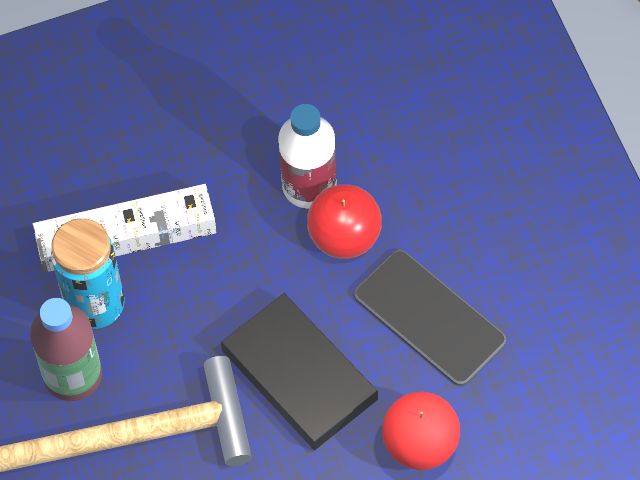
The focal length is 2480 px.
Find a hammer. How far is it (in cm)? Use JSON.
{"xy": [149, 427], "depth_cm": 246.7}
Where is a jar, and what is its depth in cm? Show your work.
Pixel: (88, 270)
Edge pixels: (57, 280), (117, 267)
Span in the image = sqrt((117 - 57)**2 + (280 - 267)**2) = 61 px
True span ~ 6.0 cm
Distance from the camera = focal length * true span / span in the image = 2480 * 6.0 / 61 = 243.9 cm
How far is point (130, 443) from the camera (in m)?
2.47
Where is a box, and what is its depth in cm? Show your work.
Pixel: (140, 222)
Edge pixels: (119, 203), (130, 252)
Span in the image = sqrt((130 - 119)**2 + (252 - 203)**2) = 50 px
True span ~ 5.3 cm
Distance from the camera = focal length * true span / span in the image = 2480 * 5.3 / 50 = 262.9 cm
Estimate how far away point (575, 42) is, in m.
3.66
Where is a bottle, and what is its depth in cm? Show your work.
Pixel: (306, 155)
Edge pixels: (280, 157), (334, 154)
Span in the image = sqrt((334 - 280)**2 + (157 - 154)**2) = 54 px
True span ~ 5.5 cm
Distance from the camera = focal length * true span / span in the image = 2480 * 5.5 / 54 = 252.6 cm
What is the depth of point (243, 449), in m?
2.45
